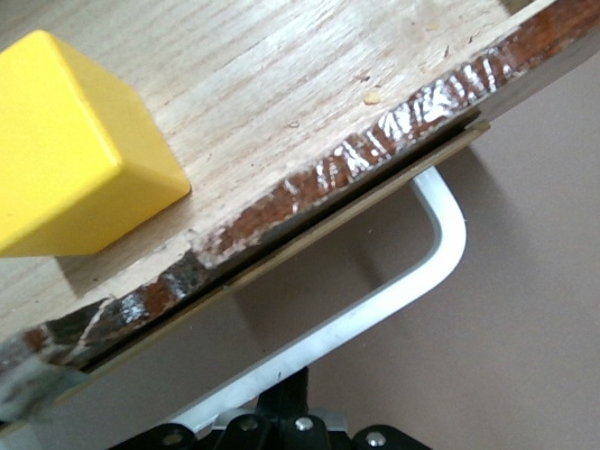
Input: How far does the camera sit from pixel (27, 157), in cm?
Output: 12.7 centimetres
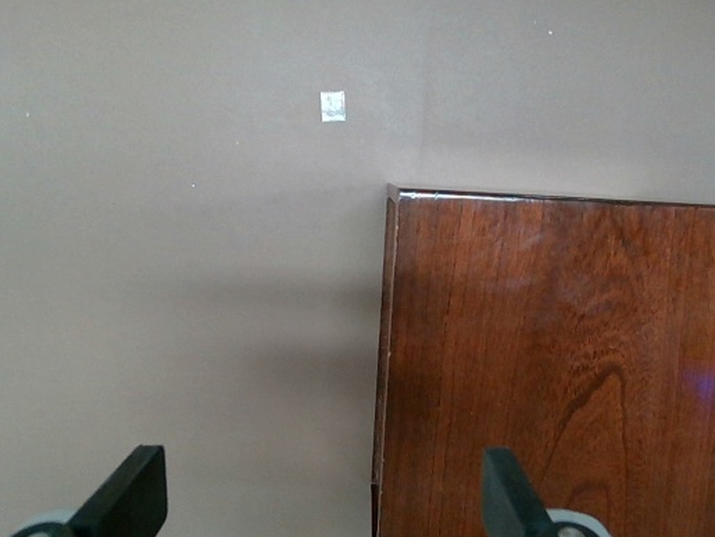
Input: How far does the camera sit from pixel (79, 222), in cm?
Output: 56.7 centimetres
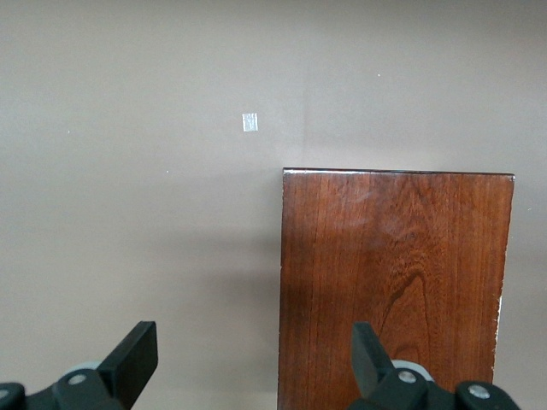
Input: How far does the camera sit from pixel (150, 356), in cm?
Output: 14.6 centimetres
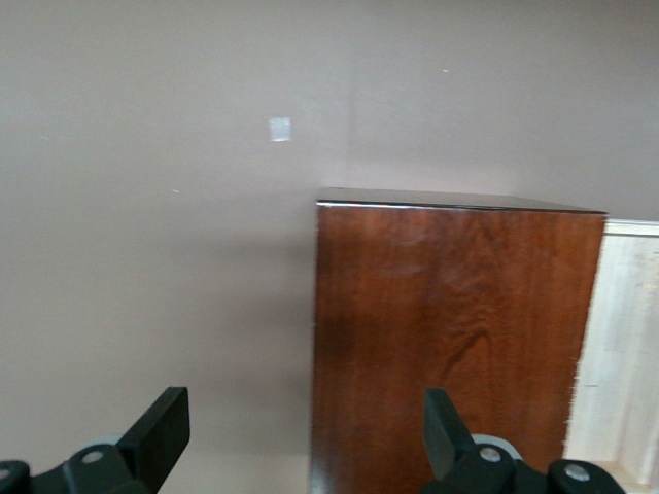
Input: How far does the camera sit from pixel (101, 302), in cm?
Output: 57.6 centimetres
